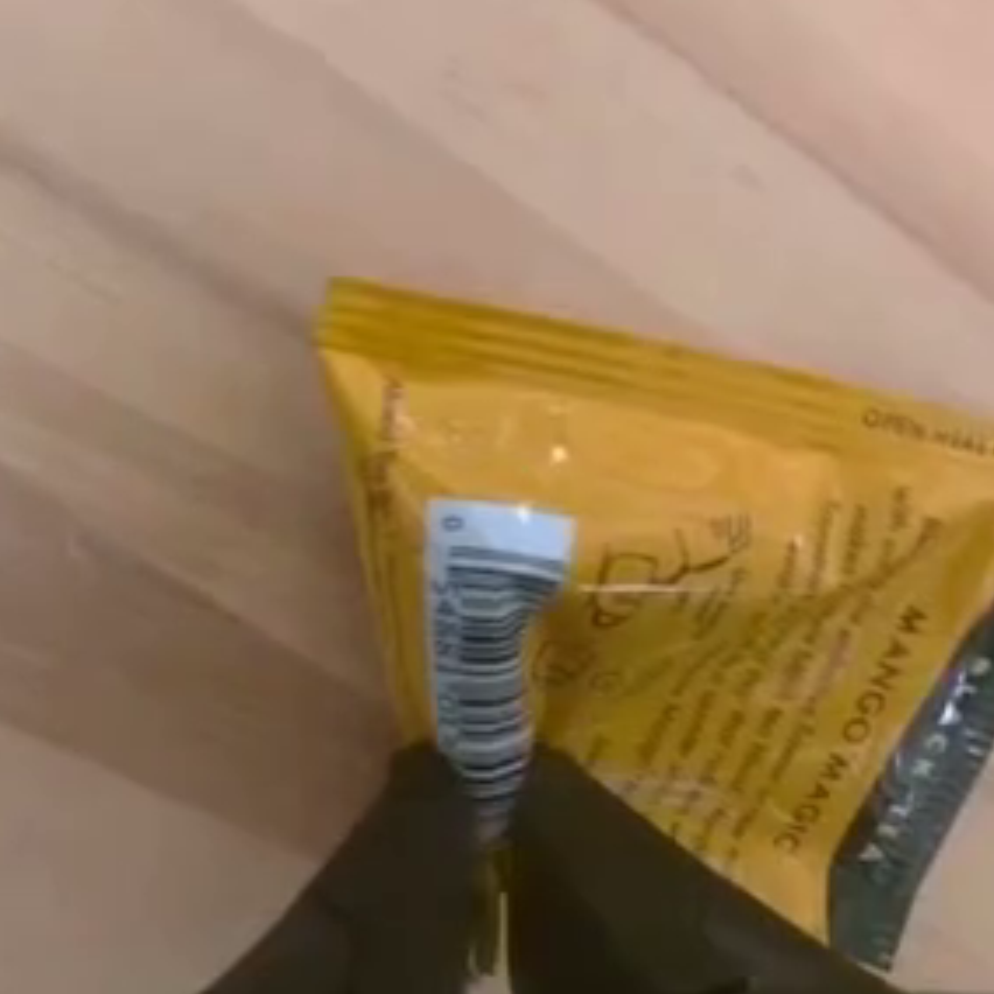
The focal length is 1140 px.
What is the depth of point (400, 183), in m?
0.097
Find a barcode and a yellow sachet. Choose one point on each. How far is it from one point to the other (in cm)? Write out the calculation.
Barcode: pixel (502, 544), depth: about 9.0 cm
Yellow sachet: pixel (719, 561), depth: about 9.3 cm
Offset in the image plane: about 1.8 cm
Depth offset = 9.3 - 9.0 = 0.3 cm
Total distance = sqrt(offset in the image plane^2 + depth offset^2) = sqrt(1.8^2 + 0.3^2) = 1.8 cm
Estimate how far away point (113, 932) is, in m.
0.107
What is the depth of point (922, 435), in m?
0.093
